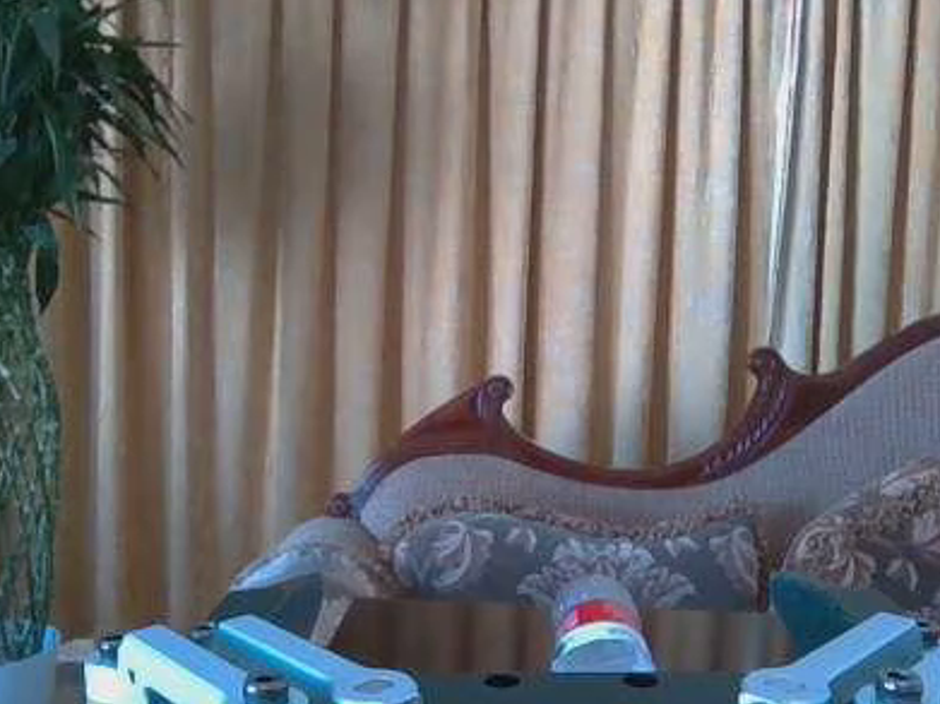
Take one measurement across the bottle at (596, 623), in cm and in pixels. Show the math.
Actual size ≈ 5.9 cm
Endpoints: (554, 623), (640, 623)
Size in the image = 640 - 554 = 86 px
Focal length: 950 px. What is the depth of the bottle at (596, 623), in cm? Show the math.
Distance from the camera = focal length × actual size / size in the image = 950 × 5.9 / 86 = 65.2 cm
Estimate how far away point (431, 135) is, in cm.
247.2
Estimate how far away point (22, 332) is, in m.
1.883
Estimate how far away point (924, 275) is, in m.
2.521
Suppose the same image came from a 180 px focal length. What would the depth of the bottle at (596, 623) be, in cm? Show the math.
Distance from the camera = focal length × actual size / size in the image = 180 × 5.9 / 86 = 12.3 cm
